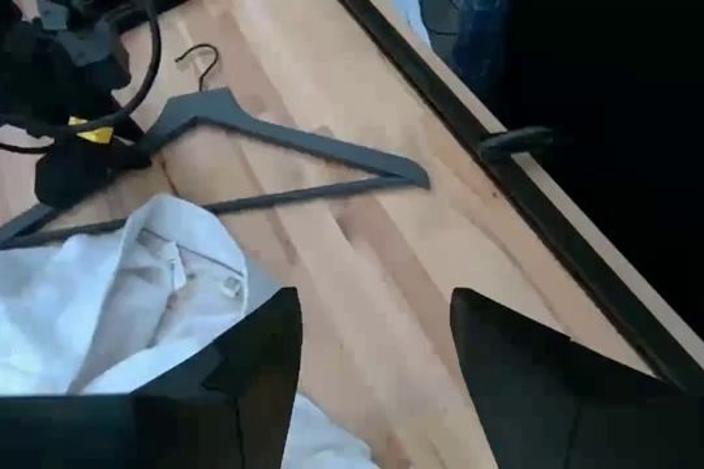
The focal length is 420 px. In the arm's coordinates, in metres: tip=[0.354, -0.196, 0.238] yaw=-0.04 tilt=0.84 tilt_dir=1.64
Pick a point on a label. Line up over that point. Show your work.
Label: pixel (177, 269)
Spot straight below the gripper: (394, 397)
Offset right in the picture ≈ -0.180 m
Offset up in the picture ≈ 0.107 m
Picture right, in the arm's axes = (cos(yaw), sin(yaw)) = (cos(-0.04), sin(-0.04)) = (0.999, -0.040)
Picture up, in the arm's axes = (-sin(yaw), cos(yaw)) = (0.040, 0.999)
Move = offset right × picture right + offset up × picture up = -0.180 × (0.999, -0.040) + 0.107 × (0.040, 0.999) = (-0.176, 0.114) m
Target = tip + move = (0.354, -0.196) + (-0.176, 0.114) = (0.178, -0.082) m
Length of the move = √((-0.176)² + 0.114²) = 0.210 m
Lined up already (within 0.02 m)? 0.210 ≥ 0.02, so no
